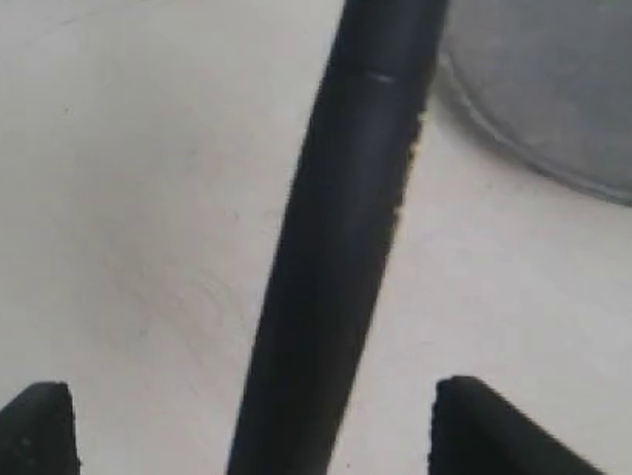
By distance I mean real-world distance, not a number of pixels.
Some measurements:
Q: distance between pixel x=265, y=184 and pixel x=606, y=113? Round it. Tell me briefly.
Around 14 centimetres, point to point.
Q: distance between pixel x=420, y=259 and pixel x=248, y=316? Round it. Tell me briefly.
Around 7 centimetres, point to point.
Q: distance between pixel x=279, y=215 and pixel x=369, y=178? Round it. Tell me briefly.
Around 23 centimetres, point to point.
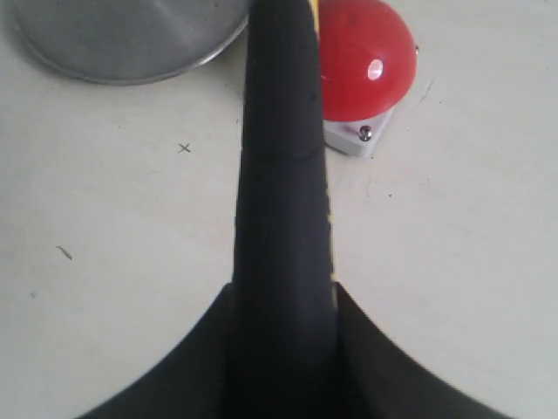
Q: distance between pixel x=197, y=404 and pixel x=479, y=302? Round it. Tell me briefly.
Around 25 centimetres, point to point.
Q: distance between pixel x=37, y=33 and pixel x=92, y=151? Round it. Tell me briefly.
Around 11 centimetres, point to point.
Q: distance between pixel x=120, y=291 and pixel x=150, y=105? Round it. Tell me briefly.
Around 14 centimetres, point to point.
